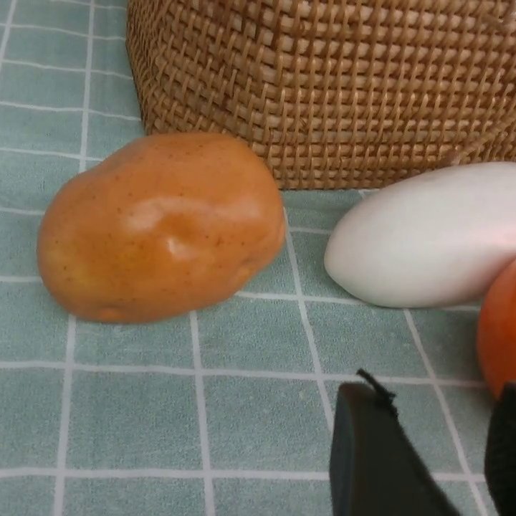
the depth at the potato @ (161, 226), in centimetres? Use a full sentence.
The estimated depth of the potato @ (161, 226) from the camera is 21.6 centimetres.
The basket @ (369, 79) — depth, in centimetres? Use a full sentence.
From where the picture was taken, the basket @ (369, 79) is about 28.4 centimetres away.
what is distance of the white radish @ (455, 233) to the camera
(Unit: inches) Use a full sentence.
Measured from the camera, the white radish @ (455, 233) is 10.2 inches away.
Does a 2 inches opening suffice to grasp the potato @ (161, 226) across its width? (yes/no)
no
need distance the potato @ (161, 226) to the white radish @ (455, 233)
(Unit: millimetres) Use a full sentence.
As the crow flies, the potato @ (161, 226) to the white radish @ (455, 233) is 124 millimetres.
